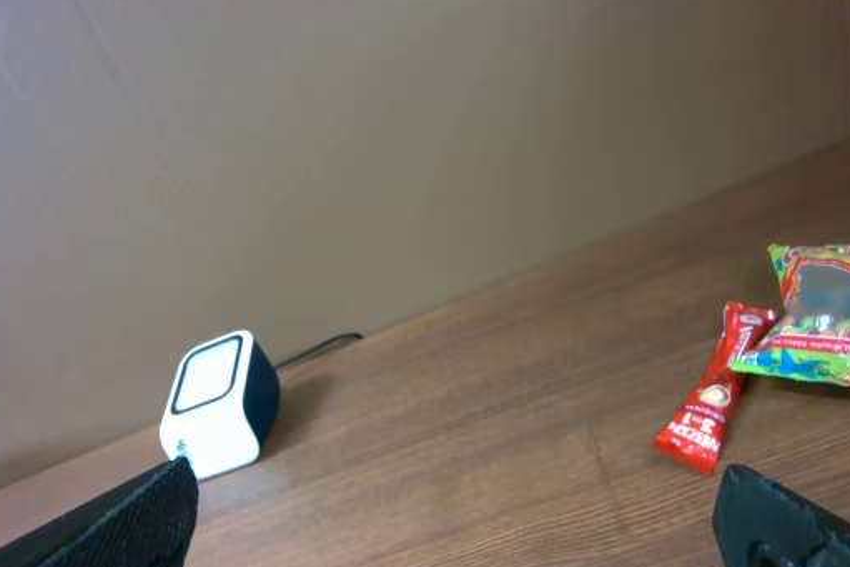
The side offset from the fingertips to the red wrapper located at [691, 436] works out to 138 millimeters right.
Counting only the direction the gripper points, the red wrapper located at [691, 436] is ahead of the jaw tips by 182 millimeters.
